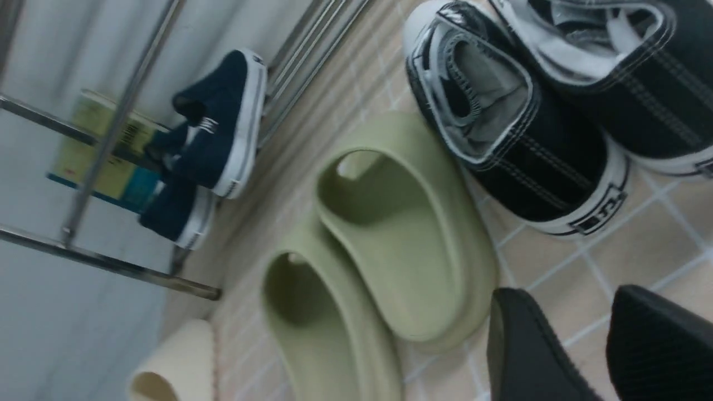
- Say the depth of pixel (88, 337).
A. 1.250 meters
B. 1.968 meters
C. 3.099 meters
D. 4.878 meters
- A
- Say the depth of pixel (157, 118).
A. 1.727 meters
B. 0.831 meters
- B
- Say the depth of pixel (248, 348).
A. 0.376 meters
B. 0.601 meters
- B
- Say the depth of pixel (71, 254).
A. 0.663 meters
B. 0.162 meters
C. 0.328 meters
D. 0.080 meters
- A
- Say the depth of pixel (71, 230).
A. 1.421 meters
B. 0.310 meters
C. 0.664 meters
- C
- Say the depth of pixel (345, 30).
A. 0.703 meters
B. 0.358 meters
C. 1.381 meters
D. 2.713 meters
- A
